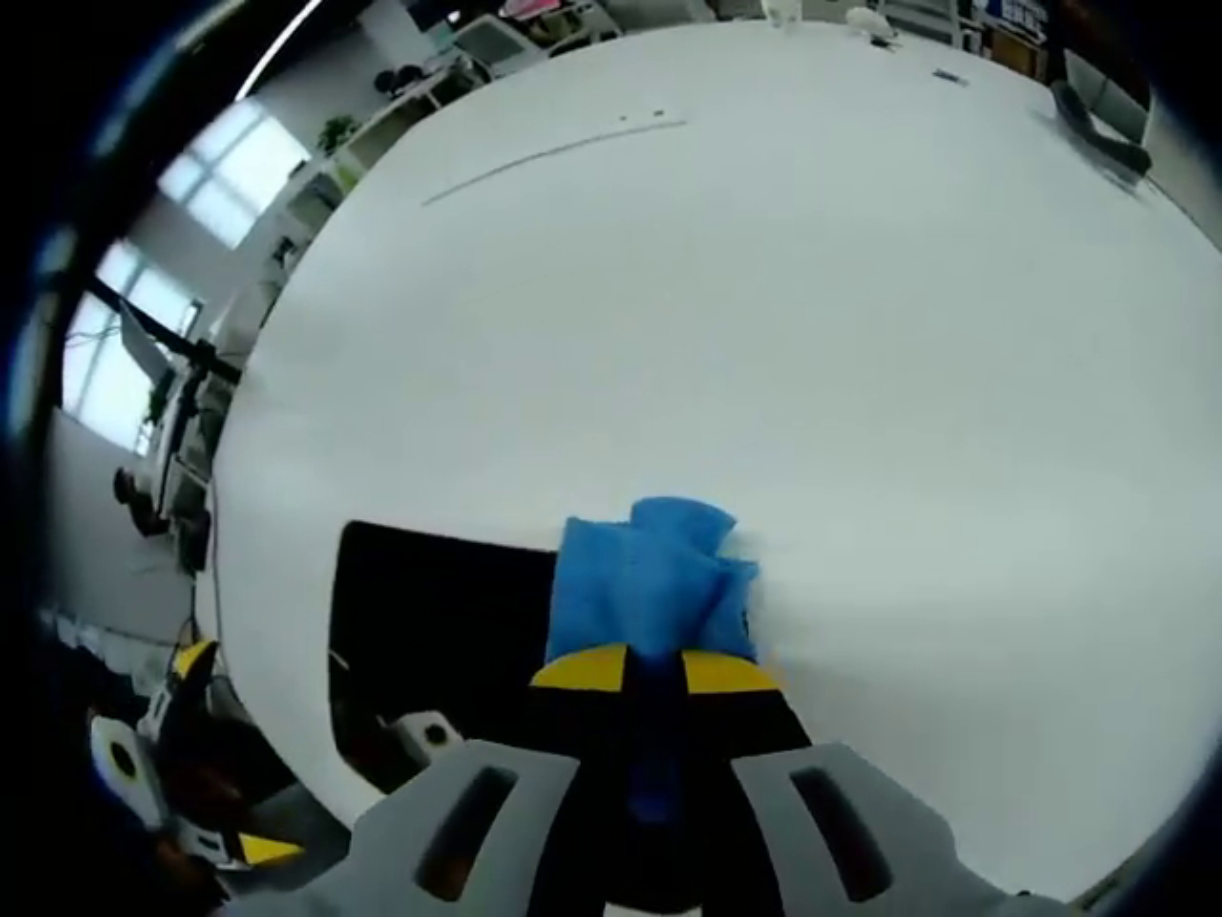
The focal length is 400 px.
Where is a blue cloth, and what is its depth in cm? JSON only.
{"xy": [646, 583], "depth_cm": 11.0}
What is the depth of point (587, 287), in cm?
20.1
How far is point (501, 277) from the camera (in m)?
0.228
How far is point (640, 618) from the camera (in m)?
0.107
